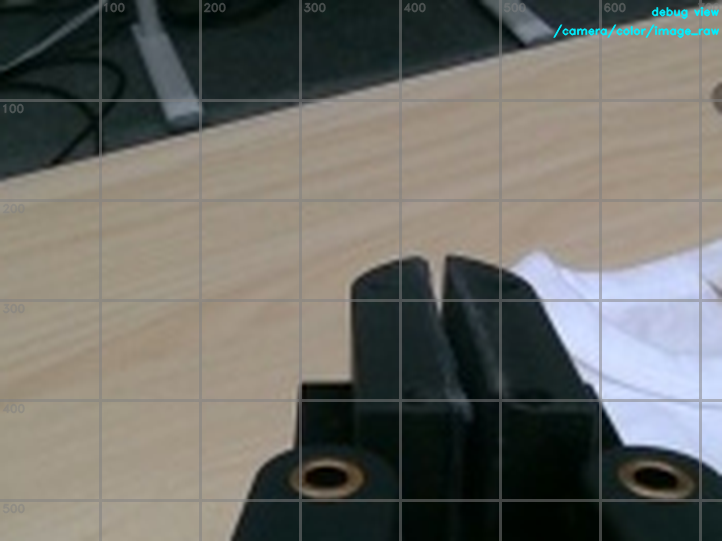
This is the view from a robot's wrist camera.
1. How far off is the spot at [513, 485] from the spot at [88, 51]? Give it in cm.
The distance is about 202.4 centimetres.
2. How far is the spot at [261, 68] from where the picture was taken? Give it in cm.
About 185.1 centimetres from the camera.
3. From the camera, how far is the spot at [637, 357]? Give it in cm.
Around 25.3 centimetres.
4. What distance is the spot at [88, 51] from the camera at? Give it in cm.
Depth: 194.4 centimetres.
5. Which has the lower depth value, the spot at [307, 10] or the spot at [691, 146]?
The spot at [691, 146].
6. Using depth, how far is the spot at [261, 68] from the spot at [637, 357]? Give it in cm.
168.1 centimetres
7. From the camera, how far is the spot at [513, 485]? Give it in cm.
Looks like 7.8 centimetres.
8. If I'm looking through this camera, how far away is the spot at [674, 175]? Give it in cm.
The spot at [674, 175] sits about 32.9 centimetres away.
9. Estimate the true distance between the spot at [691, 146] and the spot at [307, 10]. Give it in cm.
Around 180.8 centimetres, point to point.
